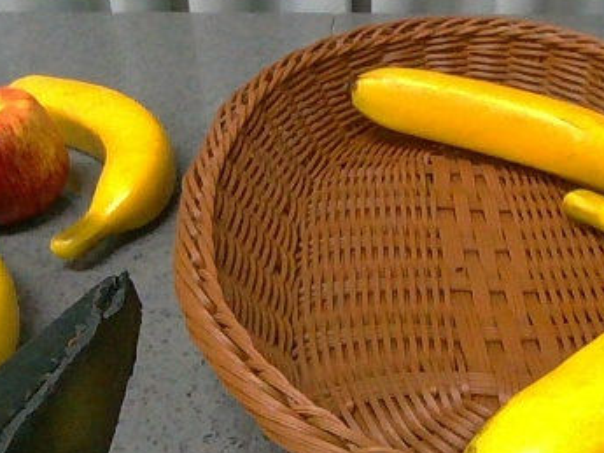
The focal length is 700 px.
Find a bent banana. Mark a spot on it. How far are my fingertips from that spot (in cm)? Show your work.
Where the fingertips would meet: at (398, 292), depth ≈ 10.0 cm
Bent banana: at (559, 137), depth ≈ 36.0 cm
Ahead = object depth - fingertip depth = 36.0 - 10.0 = 26.0 cm
Right of the fingertips ≈ 10.3 cm
Down from the fingertips ≈ -2.2 cm
Straight-line distance = √(ahead² + right² + down²) = √(26.0² + 10.3² + (-2.2)²) = 28.1 cm
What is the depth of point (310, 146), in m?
0.397
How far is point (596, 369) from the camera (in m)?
0.221
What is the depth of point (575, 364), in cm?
22.7
